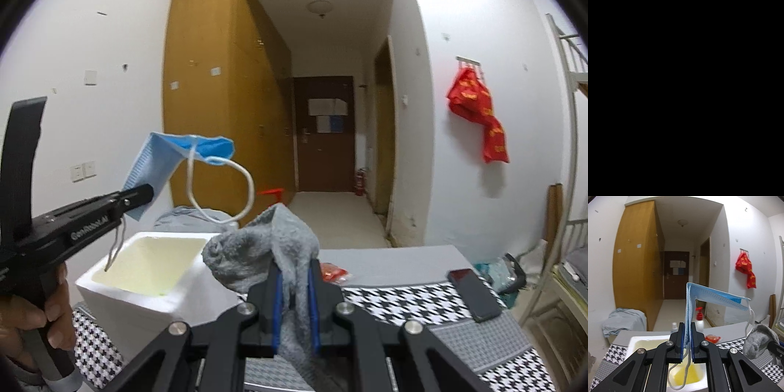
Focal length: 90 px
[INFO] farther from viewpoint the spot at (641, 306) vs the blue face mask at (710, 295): the spot at (641, 306)
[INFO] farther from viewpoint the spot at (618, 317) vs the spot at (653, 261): the spot at (653, 261)
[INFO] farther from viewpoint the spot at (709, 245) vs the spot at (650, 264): the spot at (709, 245)
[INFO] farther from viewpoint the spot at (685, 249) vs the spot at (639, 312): the spot at (685, 249)
